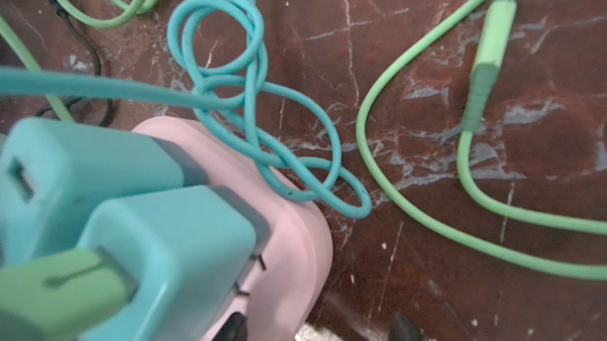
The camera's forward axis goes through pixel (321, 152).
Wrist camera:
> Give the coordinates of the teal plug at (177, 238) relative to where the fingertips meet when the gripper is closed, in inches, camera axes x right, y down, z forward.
-1.1, -1.4, -1.2
